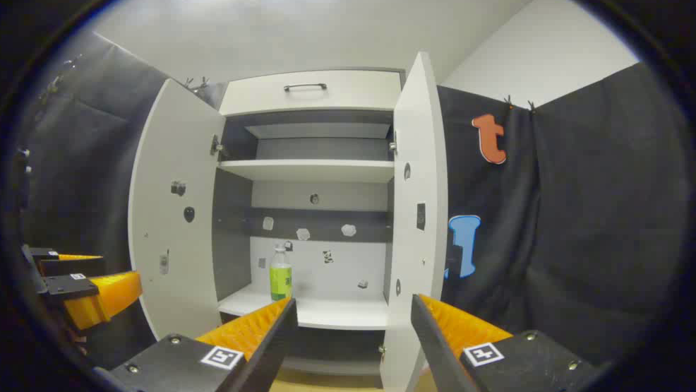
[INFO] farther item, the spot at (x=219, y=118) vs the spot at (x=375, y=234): The spot at (x=375, y=234).
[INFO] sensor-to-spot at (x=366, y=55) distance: 198 centimeters.
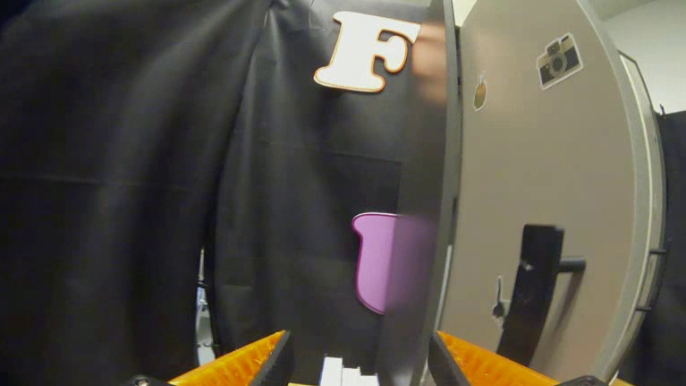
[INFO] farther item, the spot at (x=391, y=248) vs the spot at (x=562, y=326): The spot at (x=391, y=248).
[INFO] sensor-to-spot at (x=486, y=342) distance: 21 centimeters.
